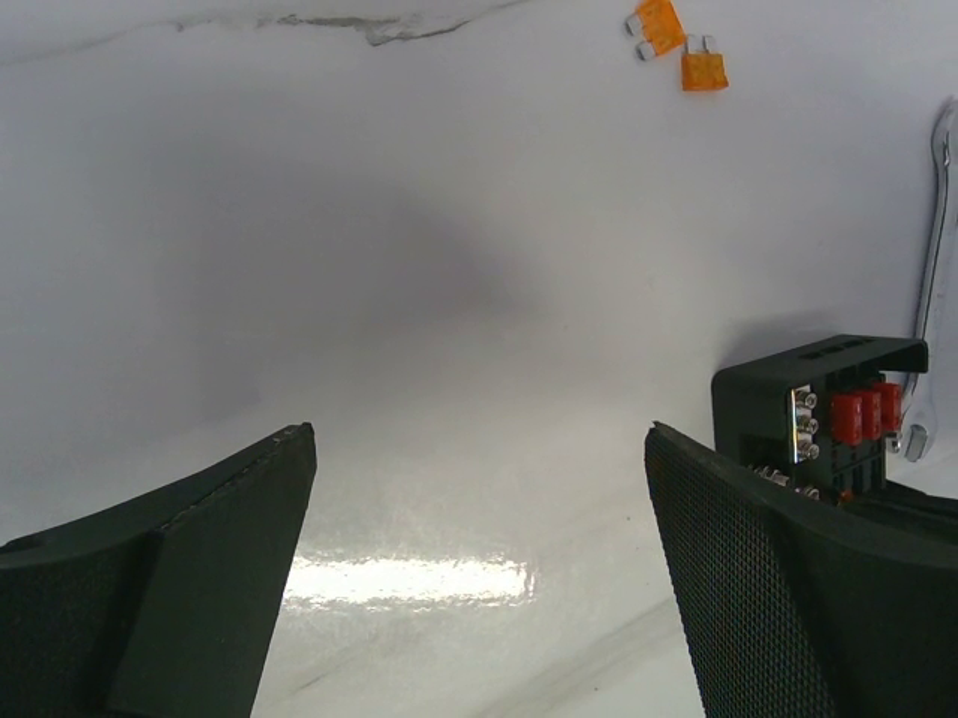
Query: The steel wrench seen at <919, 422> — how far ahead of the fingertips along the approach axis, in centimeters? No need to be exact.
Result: Something like 8 cm.
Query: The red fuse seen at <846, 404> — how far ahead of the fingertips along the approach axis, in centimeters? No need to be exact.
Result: Something like 5 cm.
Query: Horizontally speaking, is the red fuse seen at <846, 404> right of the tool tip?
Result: Yes
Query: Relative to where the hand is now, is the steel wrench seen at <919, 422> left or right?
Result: It's right for the steel wrench seen at <919, 422>.
